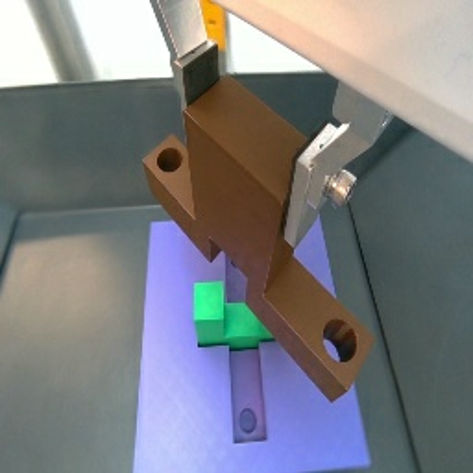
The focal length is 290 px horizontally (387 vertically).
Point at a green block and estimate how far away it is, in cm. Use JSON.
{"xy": [209, 298], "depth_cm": 28.9}
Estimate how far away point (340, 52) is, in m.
0.07
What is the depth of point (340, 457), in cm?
28.0
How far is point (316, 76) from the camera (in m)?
0.37
